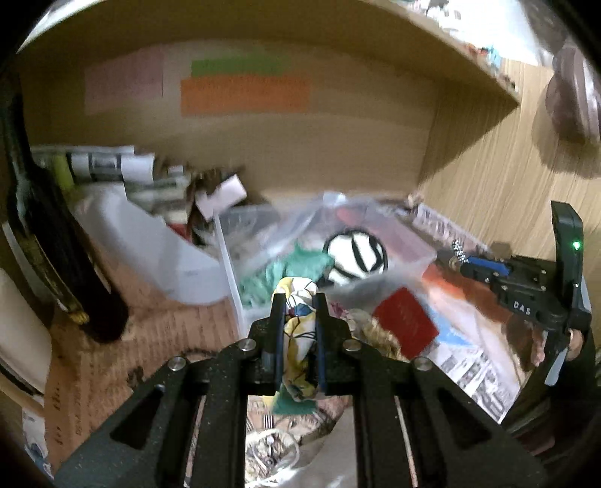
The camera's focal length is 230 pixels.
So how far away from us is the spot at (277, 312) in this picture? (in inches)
4.0 in

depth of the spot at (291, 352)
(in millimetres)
100 mm

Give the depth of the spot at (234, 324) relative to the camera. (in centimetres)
24.2 cm

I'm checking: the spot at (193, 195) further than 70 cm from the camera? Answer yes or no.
no

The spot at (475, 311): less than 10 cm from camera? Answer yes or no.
no

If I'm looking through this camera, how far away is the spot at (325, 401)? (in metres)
0.178 m

